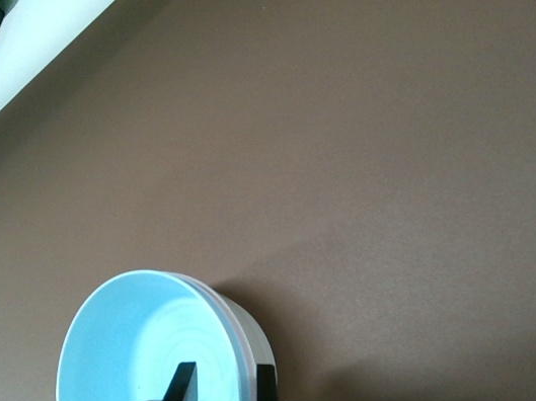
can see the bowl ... Yes.
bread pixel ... Not in frame.
